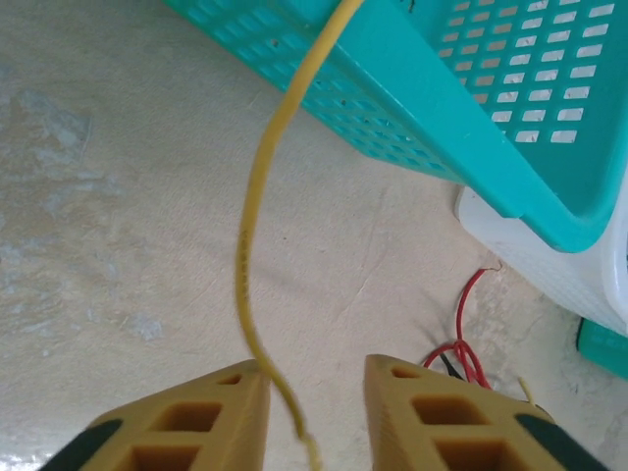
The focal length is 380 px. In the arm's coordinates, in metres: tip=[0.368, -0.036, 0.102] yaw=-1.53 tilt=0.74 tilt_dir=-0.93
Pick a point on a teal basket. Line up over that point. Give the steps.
Teal basket: at (496, 97)
Going straight down, the gripper lands at: (192, 303)
Gap right in the picture ≈ 0.127 m
Gap up in the picture ≈ 0.094 m
Picture right, in the arm's axes = (cos(yaw), sin(yaw)) = (cos(-1.53), sin(-1.53)) = (0.041, -0.999)
Picture up, in the arm's axes = (-sin(yaw), cos(yaw)) = (0.999, 0.041)
Move = gap right × picture right + gap up × picture up = 0.127 × (0.041, -0.999) + 0.094 × (0.999, 0.041) = (0.099, -0.123) m
Target = tip + move = (0.368, -0.036) + (0.099, -0.123) = (0.467, -0.159) m
Length of the move = √(0.099² + (-0.123)²) = 0.158 m
Lined up before the move (within 0.02 m)? 0.158 ≥ 0.02, so no
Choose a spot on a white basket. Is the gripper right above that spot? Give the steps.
White basket: at (585, 282)
Going straight down, the gripper lands at: (192, 303)
Gap right in the picture ≈ 0.160 m
Gap up in the picture ≈ 0.005 m
Picture right, in the arm's axes = (cos(yaw), sin(yaw)) = (cos(-1.53), sin(-1.53)) = (0.041, -0.999)
Picture up, in the arm's axes = (-sin(yaw), cos(yaw)) = (0.999, 0.041)
Move = gap right × picture right + gap up × picture up = 0.160 × (0.041, -0.999) + 0.005 × (0.999, 0.041) = (0.012, -0.160) m
Target = tip + move = (0.368, -0.036) + (0.012, -0.160) = (0.380, -0.196) m
Length of the move = √(0.012² + (-0.160)²) = 0.160 m
Lined up (within 0.02 m)? 0.160 ≥ 0.02, so no
